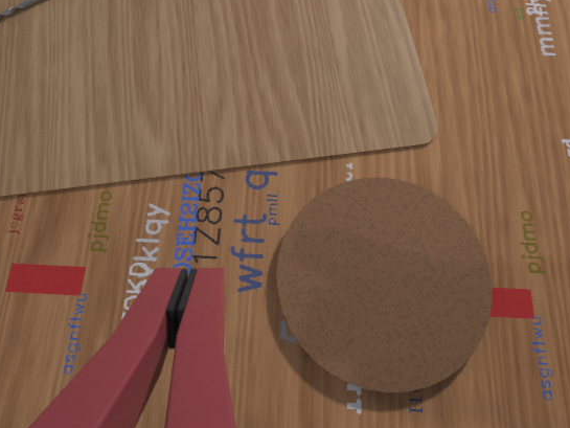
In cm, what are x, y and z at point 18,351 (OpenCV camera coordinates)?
(-10.7, 5.5, 17.6)

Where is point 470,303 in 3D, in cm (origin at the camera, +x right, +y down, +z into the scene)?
(7.5, 3.6, 18.3)

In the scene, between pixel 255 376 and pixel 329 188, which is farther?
pixel 329 188

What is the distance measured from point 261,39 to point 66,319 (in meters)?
0.161

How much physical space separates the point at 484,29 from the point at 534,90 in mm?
41

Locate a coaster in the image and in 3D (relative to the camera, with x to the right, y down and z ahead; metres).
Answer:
[384,285], at (0.041, 0.029, 0.185)

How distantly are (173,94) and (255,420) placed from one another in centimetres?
15.0

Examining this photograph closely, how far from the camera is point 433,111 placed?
0.214 metres

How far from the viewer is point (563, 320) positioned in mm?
186

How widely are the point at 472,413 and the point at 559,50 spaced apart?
18.2 cm

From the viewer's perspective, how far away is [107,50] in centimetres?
22.0

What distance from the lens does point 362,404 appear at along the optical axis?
0.571ft

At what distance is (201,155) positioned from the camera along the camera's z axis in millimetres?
204

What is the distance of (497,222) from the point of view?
0.199 meters

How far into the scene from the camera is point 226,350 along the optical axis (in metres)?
0.179

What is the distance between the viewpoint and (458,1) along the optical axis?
23.7 cm
